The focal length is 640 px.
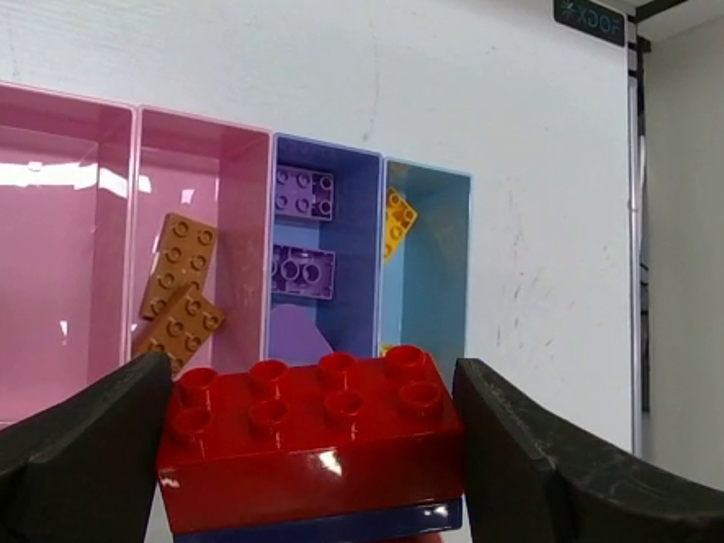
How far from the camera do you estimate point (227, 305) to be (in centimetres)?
38.3

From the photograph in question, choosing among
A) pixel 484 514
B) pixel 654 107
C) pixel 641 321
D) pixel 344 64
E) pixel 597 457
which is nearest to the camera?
pixel 597 457

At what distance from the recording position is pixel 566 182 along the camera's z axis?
60.9 cm

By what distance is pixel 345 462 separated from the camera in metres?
0.130

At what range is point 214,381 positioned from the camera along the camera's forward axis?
143mm

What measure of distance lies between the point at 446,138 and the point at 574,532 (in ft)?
1.563

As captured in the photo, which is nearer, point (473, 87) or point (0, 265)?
point (0, 265)

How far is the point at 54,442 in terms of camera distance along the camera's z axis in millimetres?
90

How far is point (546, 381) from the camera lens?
581mm

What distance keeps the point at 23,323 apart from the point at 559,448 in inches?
12.80

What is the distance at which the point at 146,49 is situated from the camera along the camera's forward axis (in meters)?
0.390

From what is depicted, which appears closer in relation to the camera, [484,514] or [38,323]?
[484,514]

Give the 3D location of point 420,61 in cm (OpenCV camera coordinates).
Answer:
(4.6, -16.5, 51.5)

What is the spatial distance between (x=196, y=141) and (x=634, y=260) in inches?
19.10

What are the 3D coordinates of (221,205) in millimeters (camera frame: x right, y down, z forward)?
(-88, -41, 402)

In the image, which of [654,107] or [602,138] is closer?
[602,138]

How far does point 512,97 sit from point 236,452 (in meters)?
0.508

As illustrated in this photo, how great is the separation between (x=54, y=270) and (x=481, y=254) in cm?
33.3

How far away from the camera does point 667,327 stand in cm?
72.7

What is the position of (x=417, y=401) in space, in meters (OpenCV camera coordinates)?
(0.012, 0.029, 0.142)

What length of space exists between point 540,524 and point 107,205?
31.3 cm

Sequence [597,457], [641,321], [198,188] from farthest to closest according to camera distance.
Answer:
[641,321], [198,188], [597,457]

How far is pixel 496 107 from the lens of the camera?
0.561m
